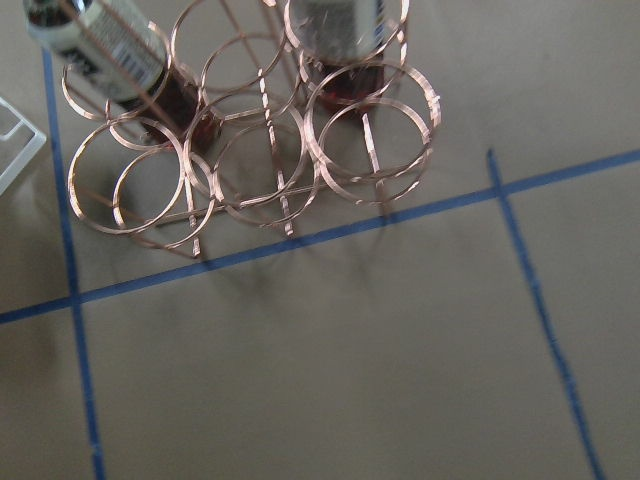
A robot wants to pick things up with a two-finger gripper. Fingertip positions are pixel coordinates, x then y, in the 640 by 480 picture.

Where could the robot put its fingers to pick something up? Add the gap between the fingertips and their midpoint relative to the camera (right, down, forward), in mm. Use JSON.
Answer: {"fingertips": [[66, 167], [93, 173]], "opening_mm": 31, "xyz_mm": [-239, -71, 461]}

